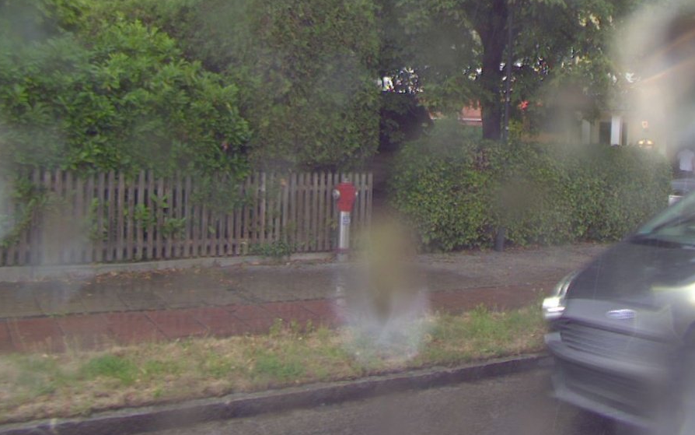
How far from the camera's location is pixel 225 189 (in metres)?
9.23

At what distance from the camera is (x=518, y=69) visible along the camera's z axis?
12.7 metres

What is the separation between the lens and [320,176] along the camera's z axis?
10.1m

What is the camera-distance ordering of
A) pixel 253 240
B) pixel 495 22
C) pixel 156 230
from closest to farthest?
1. pixel 156 230
2. pixel 253 240
3. pixel 495 22

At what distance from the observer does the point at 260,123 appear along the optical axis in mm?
9191

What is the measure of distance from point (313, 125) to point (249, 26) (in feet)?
4.64

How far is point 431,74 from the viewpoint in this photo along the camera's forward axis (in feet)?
34.9

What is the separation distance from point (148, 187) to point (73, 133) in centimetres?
103

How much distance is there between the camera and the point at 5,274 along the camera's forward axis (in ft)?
26.2

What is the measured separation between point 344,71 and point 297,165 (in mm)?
1294

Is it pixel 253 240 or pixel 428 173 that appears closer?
pixel 253 240

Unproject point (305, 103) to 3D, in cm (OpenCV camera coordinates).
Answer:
(-51, -136, 942)

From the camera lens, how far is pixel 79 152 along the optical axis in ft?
26.9

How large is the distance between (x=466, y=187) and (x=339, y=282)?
2918 millimetres

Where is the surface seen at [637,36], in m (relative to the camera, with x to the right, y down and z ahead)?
(4.17, -2.51, 10.65)

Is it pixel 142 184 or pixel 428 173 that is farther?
pixel 428 173

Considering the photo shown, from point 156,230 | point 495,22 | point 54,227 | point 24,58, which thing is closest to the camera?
point 24,58

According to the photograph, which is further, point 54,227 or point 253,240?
point 253,240

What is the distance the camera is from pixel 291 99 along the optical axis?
9309 mm

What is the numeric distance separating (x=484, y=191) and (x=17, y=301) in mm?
6379

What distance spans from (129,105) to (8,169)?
1349mm

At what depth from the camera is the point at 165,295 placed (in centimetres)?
893

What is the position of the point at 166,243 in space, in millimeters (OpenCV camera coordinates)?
(-2074, 287, 9038)
